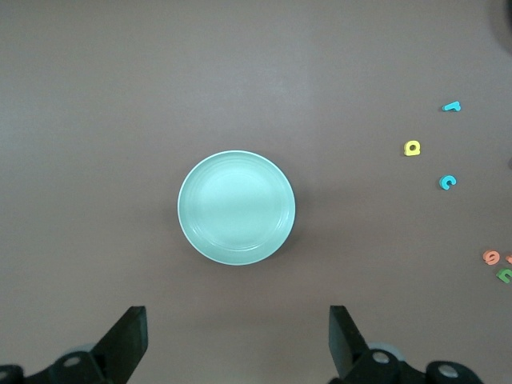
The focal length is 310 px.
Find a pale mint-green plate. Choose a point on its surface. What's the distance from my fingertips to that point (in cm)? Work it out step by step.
Where the fingertips would meet: pixel (239, 312), depth ~ 16.4 cm
Pale mint-green plate: pixel (235, 200), depth ~ 53.8 cm
Ahead = object depth - fingertip depth = 53.8 - 16.4 = 37.4 cm
Right of the fingertips ~ -2.9 cm
Down from the fingertips ~ -5.4 cm
Total distance = sqrt(ahead**2 + right**2 + down**2) = sqrt(37.4**2 + (-2.9)**2 + (-5.4)**2) = 37.9 cm
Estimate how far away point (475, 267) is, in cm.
56.8
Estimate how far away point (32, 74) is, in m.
0.504
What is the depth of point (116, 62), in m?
0.501
